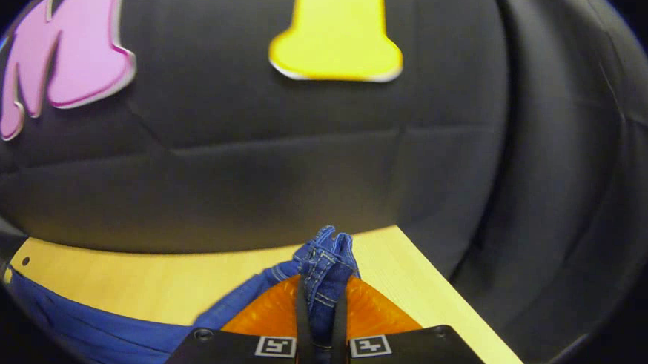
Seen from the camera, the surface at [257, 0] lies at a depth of 0.210 metres.
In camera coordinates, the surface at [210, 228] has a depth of 0.381 metres.
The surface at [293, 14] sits 0.232 metres from the camera.
